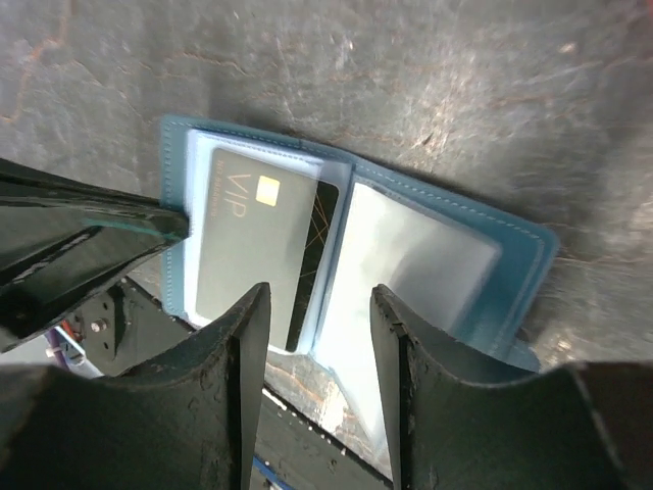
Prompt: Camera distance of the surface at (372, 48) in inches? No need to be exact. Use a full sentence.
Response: From the viewpoint of this photo, the surface at (372, 48) is 6 in away.

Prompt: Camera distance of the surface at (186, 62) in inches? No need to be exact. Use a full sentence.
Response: From the viewpoint of this photo, the surface at (186, 62) is 8 in away.

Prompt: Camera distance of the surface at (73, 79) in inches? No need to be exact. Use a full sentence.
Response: From the viewpoint of this photo, the surface at (73, 79) is 10 in away.

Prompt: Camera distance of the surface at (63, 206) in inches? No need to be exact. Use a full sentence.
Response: From the viewpoint of this photo, the surface at (63, 206) is 6 in away.

